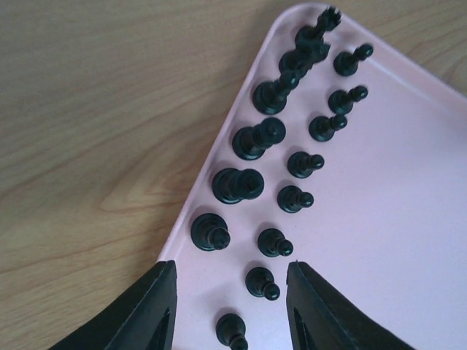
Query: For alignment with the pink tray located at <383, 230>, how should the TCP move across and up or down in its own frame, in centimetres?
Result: 9.6cm to the right / 3.5cm down
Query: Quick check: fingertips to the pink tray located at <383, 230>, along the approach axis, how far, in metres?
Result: About 0.078m
